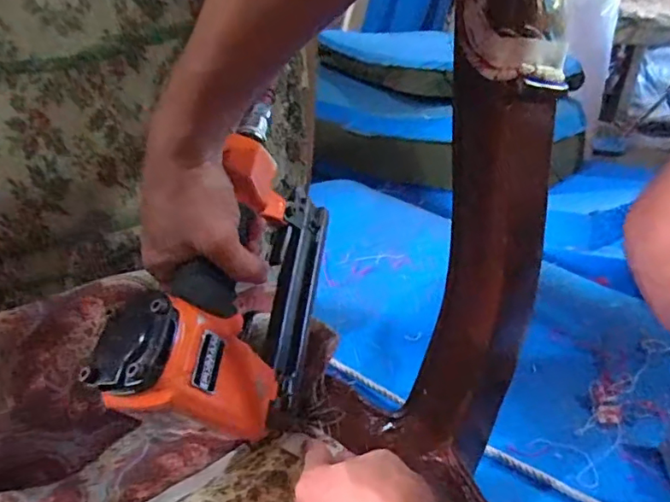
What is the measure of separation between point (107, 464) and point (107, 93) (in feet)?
0.918

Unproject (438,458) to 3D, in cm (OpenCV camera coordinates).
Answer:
(6.9, 13.8, 35.8)

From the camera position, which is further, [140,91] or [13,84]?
[140,91]

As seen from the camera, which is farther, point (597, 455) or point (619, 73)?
point (619, 73)

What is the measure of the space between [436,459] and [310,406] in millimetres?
101

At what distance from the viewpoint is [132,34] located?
403 millimetres

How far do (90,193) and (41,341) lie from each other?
114 millimetres

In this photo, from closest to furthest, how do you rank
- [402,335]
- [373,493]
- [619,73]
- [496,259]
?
1. [373,493]
2. [496,259]
3. [402,335]
4. [619,73]

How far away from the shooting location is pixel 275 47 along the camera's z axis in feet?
0.980

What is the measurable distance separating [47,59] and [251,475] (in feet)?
1.072

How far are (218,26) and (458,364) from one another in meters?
0.258

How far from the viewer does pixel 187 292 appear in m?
0.346

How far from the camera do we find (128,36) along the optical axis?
0.402 meters

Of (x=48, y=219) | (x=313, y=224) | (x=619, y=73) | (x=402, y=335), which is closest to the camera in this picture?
(x=48, y=219)

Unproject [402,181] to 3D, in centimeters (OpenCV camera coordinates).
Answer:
(11.5, -11.8, 91.0)

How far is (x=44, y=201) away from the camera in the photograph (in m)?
0.397

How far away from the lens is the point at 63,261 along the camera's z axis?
16.30 inches

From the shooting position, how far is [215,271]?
33.9cm

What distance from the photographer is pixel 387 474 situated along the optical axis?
0.290m

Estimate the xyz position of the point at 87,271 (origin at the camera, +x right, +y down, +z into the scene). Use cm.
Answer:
(-19.3, 1.6, 42.6)

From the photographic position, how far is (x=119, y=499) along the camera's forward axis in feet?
1.274

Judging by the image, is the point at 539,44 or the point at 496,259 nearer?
the point at 539,44

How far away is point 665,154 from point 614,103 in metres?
0.575
